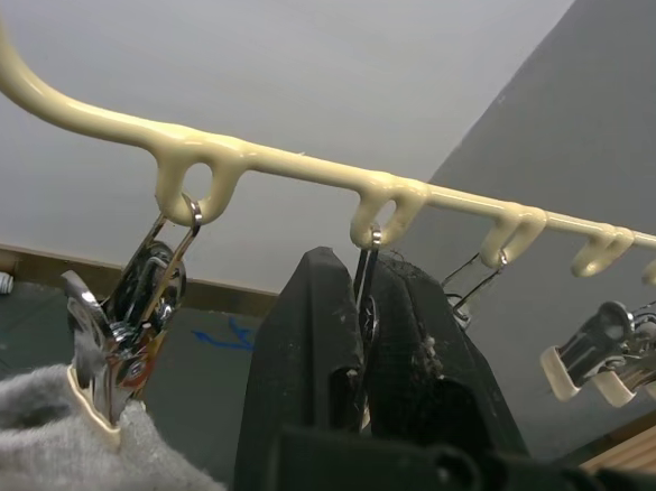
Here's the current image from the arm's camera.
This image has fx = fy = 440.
The z-distance from the camera to the hanging metal clip near (368, 312) is 85 millimetres.
Pixel (367, 287) has a depth from the camera of 89 millimetres.
Looking through the camera, pixel (82, 110) is about 77 millimetres away.
The scene depth at pixel (551, 39) is 770 millimetres.
Between pixel (478, 211) and pixel (504, 83), the lens is nearest to pixel (478, 211).
Checking pixel (502, 77) against pixel (405, 307), the farther from the camera turns out to be pixel (502, 77).
